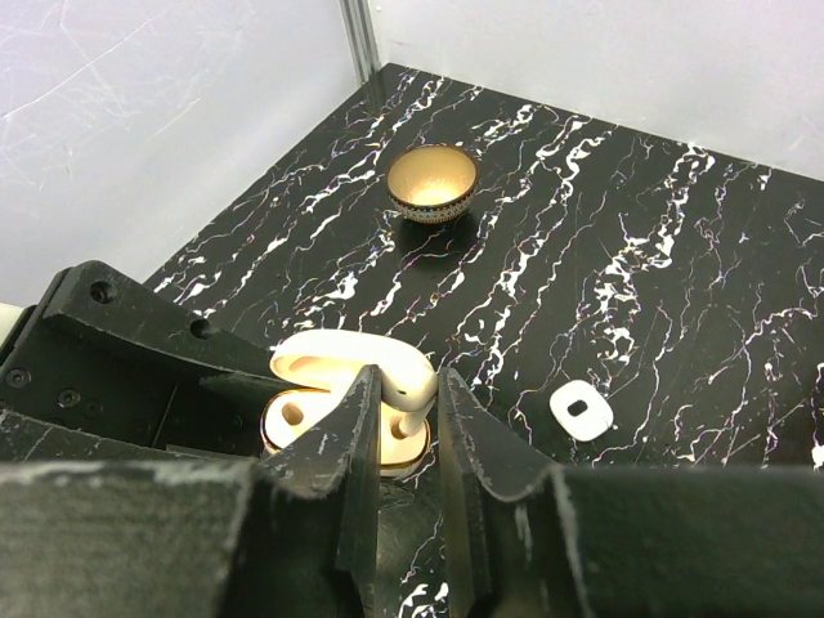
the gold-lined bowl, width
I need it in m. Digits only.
0.105

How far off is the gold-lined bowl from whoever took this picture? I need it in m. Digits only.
0.616

